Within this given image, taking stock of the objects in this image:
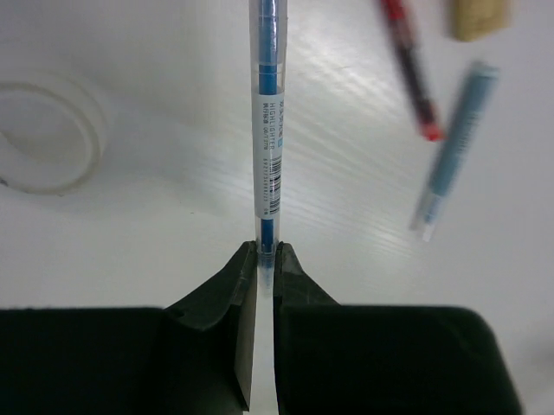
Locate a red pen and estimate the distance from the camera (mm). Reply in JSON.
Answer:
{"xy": [411, 73], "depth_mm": 173}

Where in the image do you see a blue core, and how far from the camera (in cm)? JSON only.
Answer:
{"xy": [269, 130], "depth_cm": 10.8}

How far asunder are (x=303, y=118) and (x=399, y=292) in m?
0.187

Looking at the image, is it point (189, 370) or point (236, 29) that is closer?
point (189, 370)

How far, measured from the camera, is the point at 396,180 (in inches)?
8.54

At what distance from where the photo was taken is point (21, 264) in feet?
0.633

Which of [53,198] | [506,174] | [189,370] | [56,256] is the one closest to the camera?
[189,370]

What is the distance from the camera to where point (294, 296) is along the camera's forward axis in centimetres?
8.7

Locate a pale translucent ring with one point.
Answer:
(48, 139)

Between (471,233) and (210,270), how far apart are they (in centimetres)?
20.3

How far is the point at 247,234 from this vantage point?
0.710ft

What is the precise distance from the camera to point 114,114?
157mm

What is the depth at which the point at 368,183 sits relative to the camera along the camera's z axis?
0.213 m

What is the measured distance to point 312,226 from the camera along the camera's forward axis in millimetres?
224

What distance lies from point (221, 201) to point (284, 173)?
0.132 feet

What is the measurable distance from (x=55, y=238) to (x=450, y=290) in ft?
1.021

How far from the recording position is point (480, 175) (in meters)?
0.231

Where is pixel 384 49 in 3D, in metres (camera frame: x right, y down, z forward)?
(0.052, -0.081, 0.167)

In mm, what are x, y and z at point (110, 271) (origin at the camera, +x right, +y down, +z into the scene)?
(-106, 37, 210)

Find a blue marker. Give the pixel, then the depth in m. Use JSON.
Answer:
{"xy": [454, 147], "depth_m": 0.204}

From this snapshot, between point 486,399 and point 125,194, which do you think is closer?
point 486,399
